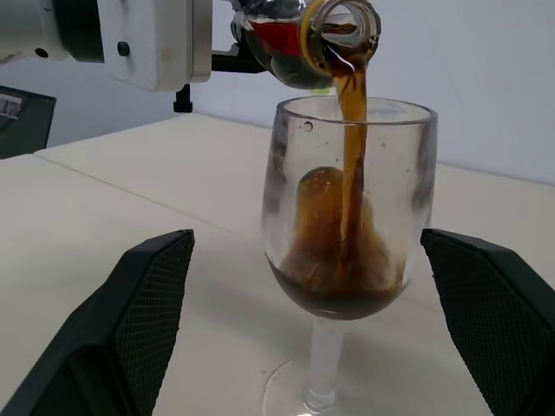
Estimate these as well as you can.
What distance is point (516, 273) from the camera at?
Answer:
0.068 meters
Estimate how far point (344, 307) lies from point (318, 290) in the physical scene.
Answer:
0.012 meters
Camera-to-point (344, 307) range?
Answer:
0.138 meters
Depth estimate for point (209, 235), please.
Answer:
0.364 meters
